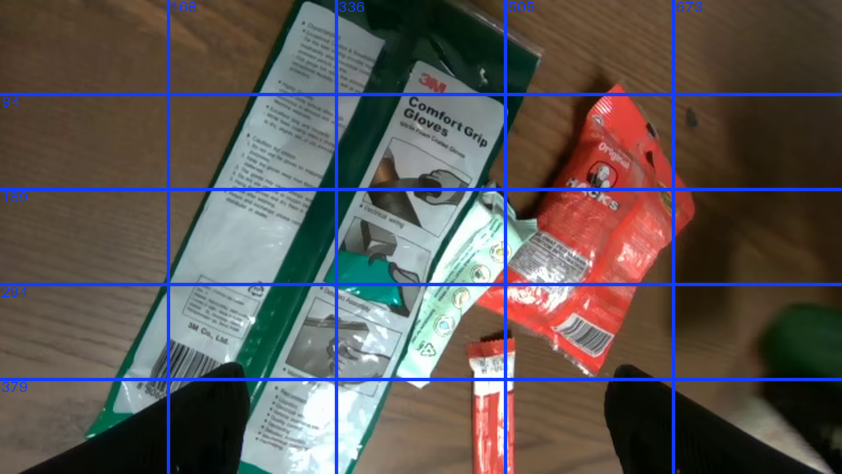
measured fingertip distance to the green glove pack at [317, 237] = 14.8 centimetres.
